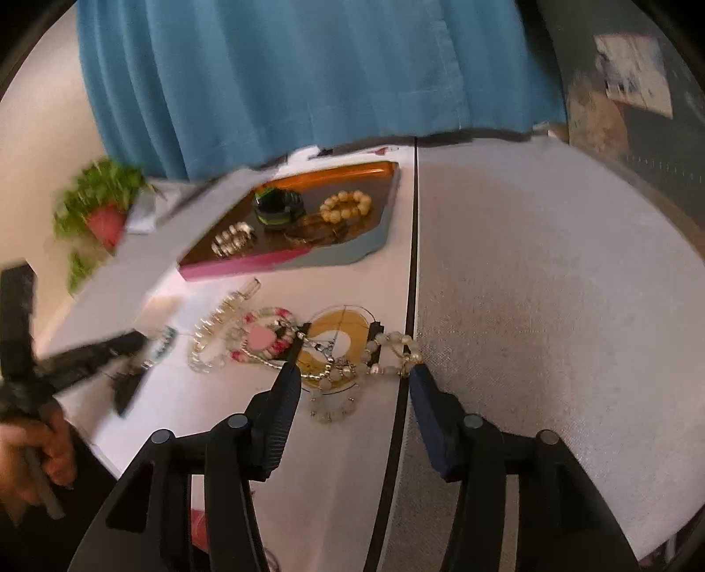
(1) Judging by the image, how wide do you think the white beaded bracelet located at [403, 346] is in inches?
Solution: Close to 1.3 in.
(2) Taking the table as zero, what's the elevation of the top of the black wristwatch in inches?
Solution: It reaches 1.5 in.
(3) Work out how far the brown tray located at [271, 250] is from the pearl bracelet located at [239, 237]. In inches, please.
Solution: 3.0 in or so.
